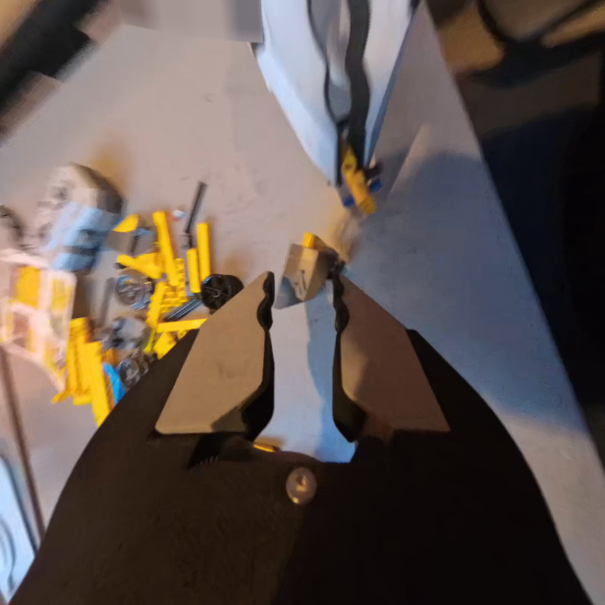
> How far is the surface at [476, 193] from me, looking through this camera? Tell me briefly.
Close to 161mm.
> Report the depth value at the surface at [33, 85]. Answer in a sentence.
I'd say 351mm.
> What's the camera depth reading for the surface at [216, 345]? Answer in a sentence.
The camera is 87mm from the surface at [216, 345].
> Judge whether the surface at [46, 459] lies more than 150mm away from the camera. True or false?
True
